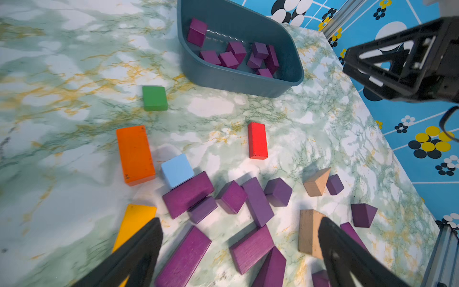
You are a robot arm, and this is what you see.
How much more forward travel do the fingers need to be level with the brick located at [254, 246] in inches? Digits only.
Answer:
2.6
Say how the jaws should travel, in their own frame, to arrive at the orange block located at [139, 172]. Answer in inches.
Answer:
left: 4.3, then down: 1.1, then forward: 3.1
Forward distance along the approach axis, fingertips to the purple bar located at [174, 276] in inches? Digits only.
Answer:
1.0
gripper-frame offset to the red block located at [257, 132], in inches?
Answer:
right: 1.4, then down: 1.5, then forward: 7.8
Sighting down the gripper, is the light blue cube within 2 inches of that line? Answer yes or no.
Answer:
No.
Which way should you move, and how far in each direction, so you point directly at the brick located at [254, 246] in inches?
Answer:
right: 0.9, then down: 5.3
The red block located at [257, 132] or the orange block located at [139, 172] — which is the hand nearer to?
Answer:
orange block
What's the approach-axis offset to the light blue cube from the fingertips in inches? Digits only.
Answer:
3.6
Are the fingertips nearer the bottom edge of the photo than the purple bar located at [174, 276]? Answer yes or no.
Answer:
No.
